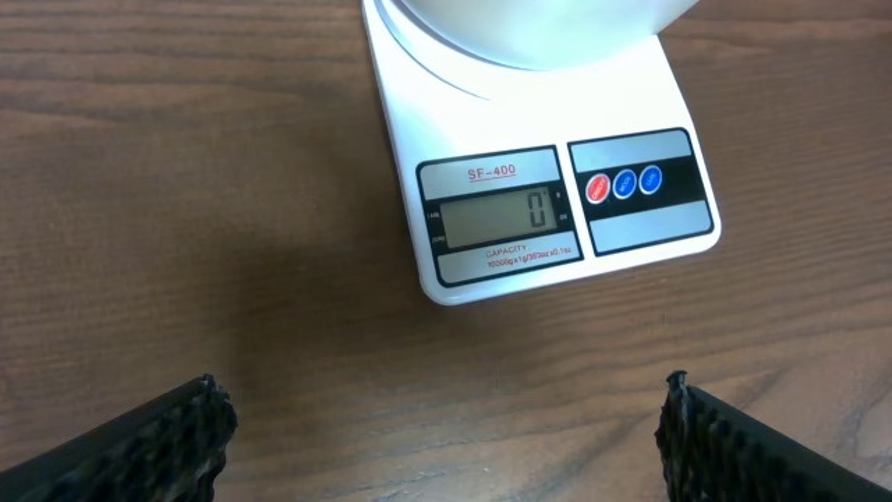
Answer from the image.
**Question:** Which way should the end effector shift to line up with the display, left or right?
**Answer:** right

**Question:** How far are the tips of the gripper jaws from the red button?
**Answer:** 15.3 cm

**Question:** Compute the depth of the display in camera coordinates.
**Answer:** 20.2 cm

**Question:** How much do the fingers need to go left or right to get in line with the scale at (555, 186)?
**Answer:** 4.9 cm to the right

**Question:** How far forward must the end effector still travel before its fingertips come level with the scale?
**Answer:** 13.0 cm

